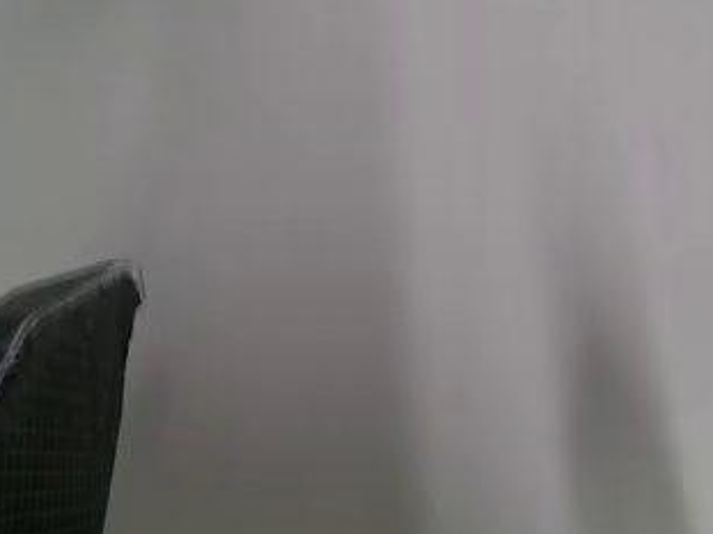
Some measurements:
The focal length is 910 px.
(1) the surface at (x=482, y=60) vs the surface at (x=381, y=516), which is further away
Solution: The surface at (x=482, y=60)
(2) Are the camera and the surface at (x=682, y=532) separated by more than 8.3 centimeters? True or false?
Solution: True
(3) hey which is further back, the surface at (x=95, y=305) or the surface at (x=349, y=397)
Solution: The surface at (x=349, y=397)
